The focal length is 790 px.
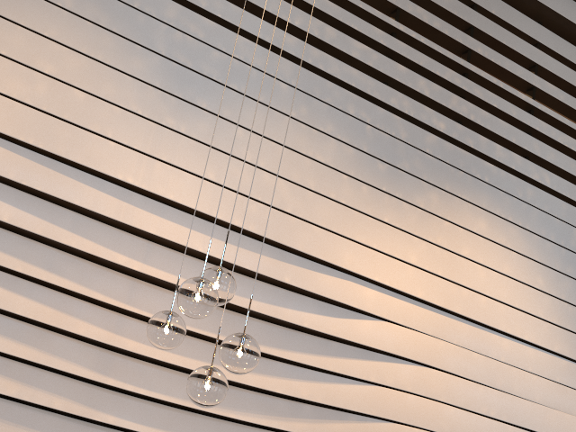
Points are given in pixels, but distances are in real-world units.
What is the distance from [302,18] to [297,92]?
0.46 m

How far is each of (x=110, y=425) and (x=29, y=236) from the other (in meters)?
1.09

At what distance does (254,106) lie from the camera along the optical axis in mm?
4306

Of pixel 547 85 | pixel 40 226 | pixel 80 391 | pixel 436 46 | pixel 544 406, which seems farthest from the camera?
pixel 547 85

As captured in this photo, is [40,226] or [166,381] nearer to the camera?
[40,226]

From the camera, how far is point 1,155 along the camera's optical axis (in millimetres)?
3569

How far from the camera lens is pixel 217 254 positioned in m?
4.03

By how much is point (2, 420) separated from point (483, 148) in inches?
130

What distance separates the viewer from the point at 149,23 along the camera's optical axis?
4101 millimetres

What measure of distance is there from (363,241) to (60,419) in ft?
6.18

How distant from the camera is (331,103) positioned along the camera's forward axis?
4.59 metres

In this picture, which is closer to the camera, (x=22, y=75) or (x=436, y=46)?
(x=22, y=75)

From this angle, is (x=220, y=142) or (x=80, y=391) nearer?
(x=80, y=391)

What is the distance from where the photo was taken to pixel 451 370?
4565mm

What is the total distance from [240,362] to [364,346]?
149 centimetres

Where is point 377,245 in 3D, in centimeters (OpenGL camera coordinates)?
(50, -17, -451)

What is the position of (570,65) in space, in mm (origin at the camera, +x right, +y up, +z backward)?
(2026, 1071, -5953)

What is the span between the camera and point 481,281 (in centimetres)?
485

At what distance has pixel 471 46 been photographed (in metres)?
5.39

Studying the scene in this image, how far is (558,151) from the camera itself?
5.50 metres

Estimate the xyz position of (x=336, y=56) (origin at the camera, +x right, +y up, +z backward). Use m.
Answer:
(0.28, 0.93, -4.79)

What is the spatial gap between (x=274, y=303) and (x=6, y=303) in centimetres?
137

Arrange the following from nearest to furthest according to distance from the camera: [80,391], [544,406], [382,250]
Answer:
[80,391], [382,250], [544,406]
